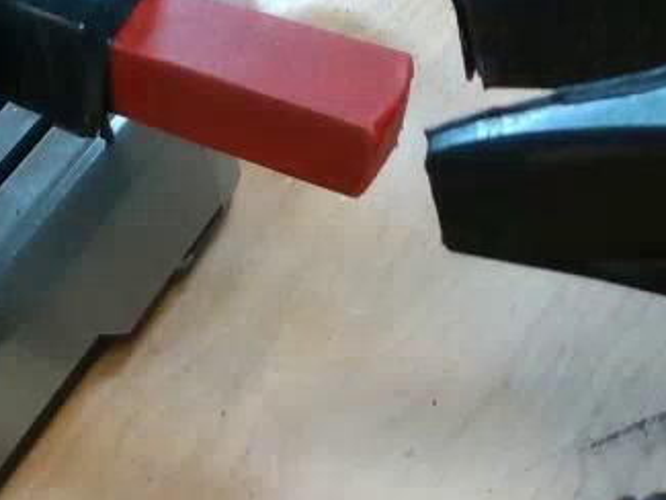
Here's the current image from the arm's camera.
<question>dist pixel 585,218 to pixel 480,265?
Options: 7.8in | 4.3in</question>
<answer>7.8in</answer>
<question>Judging from the image, how far is pixel 478,13 from pixel 349,54?
Options: 0.2in | 0.8in | 0.4in | 1.4in</question>
<answer>1.4in</answer>
<question>which one is more distant pixel 554,488 or pixel 480,265
Options: pixel 480,265 | pixel 554,488</question>
<answer>pixel 480,265</answer>
<question>Less than 20in between the lens and pixel 349,54?
Options: No | Yes</question>
<answer>Yes</answer>
<question>Guess how far pixel 478,13 is from the lens.
Options: 8.8in | 2.4in | 3.7in | 5.7in</question>
<answer>8.8in</answer>
<question>Estimate the camera's range to pixel 507,136.
Options: 17.9in | 7.2in | 11.3in</question>
<answer>7.2in</answer>
<question>How far into the scene is pixel 570,468, counting from the camera?
Options: 13.0in | 6.4in</question>
<answer>13.0in</answer>
